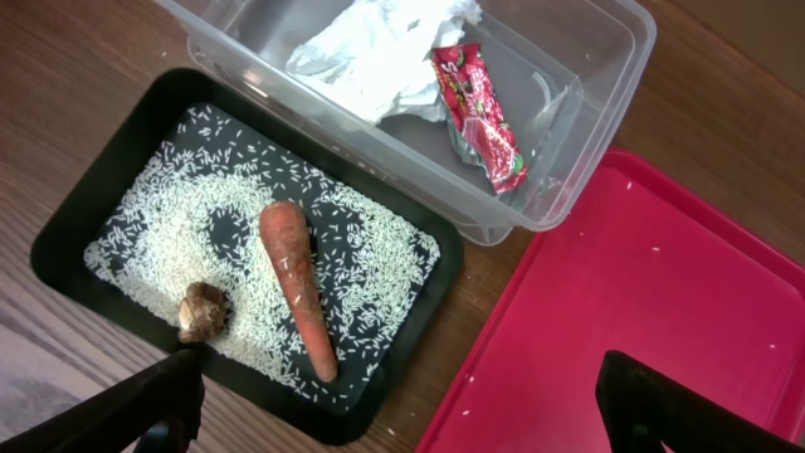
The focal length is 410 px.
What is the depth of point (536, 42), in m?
0.37
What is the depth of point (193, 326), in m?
0.29
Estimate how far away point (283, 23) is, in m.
0.36
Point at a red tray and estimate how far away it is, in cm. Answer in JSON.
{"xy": [649, 281], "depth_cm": 37.4}
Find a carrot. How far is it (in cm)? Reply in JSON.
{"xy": [283, 227], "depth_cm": 30.5}
